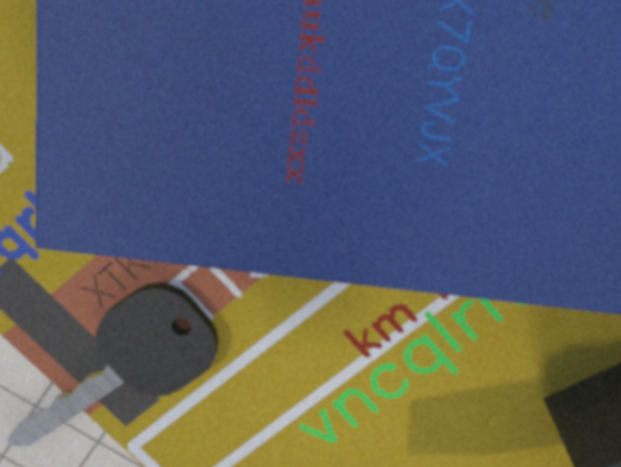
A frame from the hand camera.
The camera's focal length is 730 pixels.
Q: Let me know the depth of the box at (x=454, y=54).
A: 0.107 meters.
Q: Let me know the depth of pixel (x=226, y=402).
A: 0.159 meters.
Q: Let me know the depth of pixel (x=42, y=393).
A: 0.162 meters.
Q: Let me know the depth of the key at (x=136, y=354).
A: 0.153 meters.
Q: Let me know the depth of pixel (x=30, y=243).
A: 0.149 meters.
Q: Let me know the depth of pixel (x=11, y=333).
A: 0.156 meters.
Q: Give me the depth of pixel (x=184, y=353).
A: 0.152 meters.
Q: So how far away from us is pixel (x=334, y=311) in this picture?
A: 0.151 meters.
